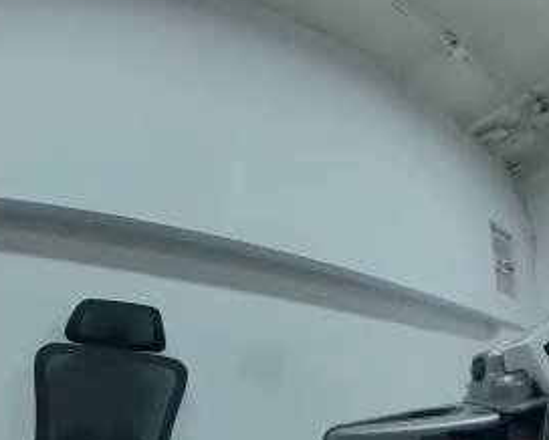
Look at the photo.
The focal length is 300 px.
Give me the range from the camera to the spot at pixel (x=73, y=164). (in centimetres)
95.3 cm
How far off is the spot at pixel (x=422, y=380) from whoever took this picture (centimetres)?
157.8 cm
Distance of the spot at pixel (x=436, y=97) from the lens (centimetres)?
235.7 cm
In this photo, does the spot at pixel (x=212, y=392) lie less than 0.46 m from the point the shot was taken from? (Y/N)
N
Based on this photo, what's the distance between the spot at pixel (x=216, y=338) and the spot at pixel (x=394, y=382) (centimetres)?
102.9 cm
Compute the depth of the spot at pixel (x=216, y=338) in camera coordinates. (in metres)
1.098 m
